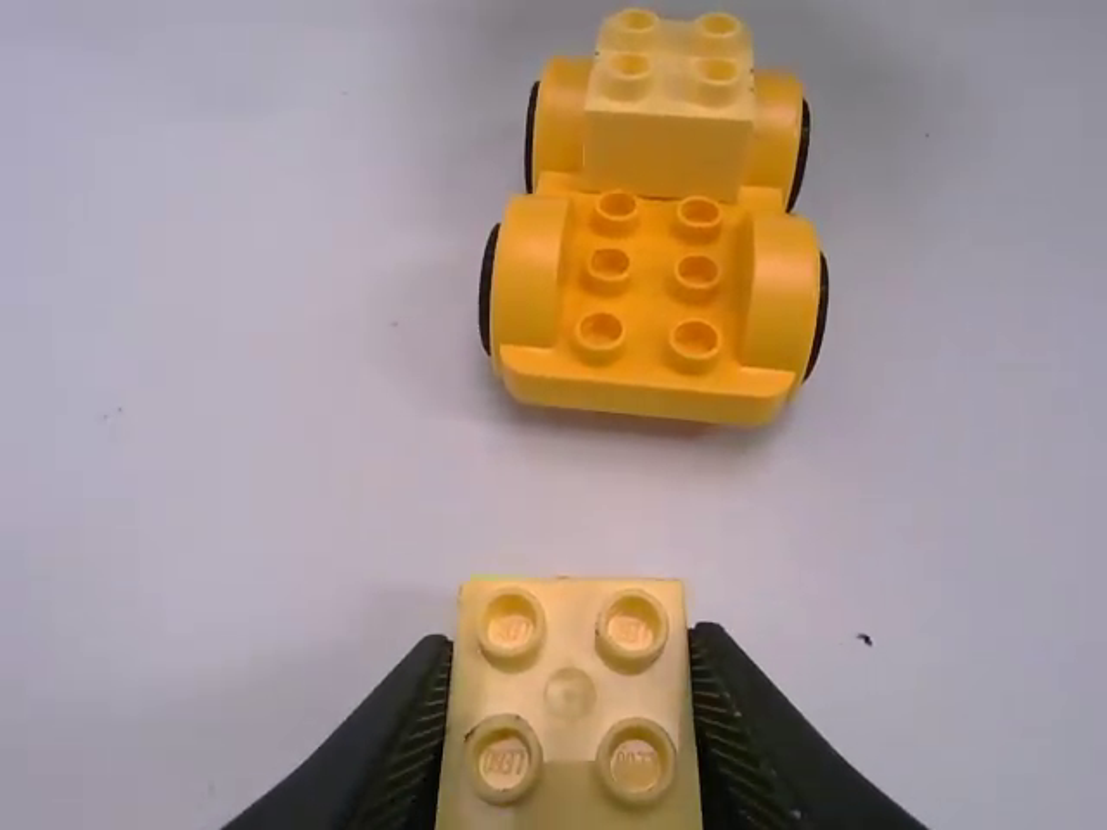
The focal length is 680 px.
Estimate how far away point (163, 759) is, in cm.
10.2
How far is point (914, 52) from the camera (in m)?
0.203
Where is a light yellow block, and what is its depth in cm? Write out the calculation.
Position in the image: (670, 121)
Opposite edges: (585, 98), (756, 109)
Size in the image = √((756 − 585)² + (109 − 98)²) = 171 px
Real size ≈ 3.2 cm
Depth = focal length × real size / size in the image = 680 × 3.2 / 171 = 12.7 cm
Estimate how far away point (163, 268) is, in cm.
15.7
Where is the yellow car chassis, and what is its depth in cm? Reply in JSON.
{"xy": [652, 386], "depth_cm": 11.4}
